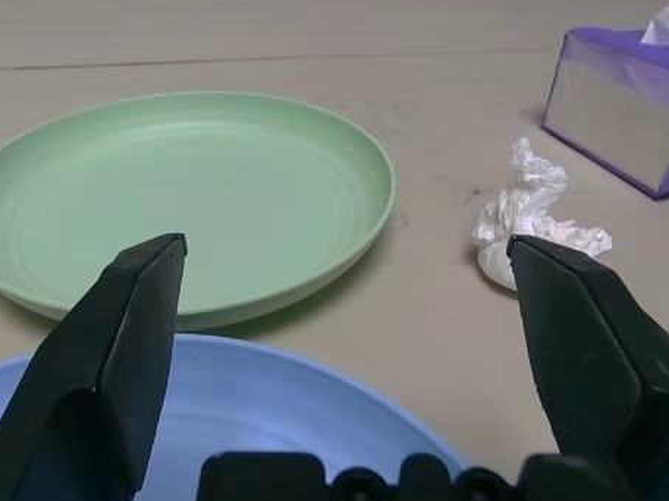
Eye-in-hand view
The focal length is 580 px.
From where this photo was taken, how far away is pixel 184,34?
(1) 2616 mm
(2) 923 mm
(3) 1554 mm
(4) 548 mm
4
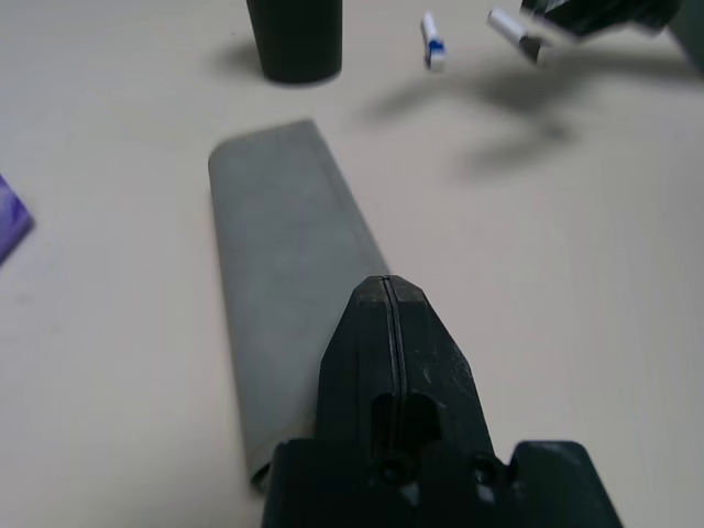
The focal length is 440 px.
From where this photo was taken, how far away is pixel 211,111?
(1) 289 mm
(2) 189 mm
1
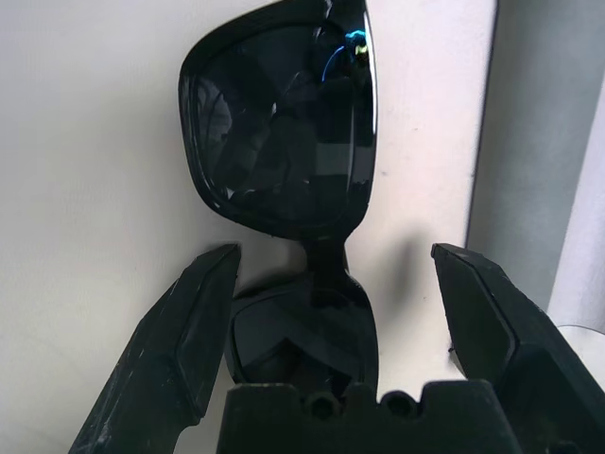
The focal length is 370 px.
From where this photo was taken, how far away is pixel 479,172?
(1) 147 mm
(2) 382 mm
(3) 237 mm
1
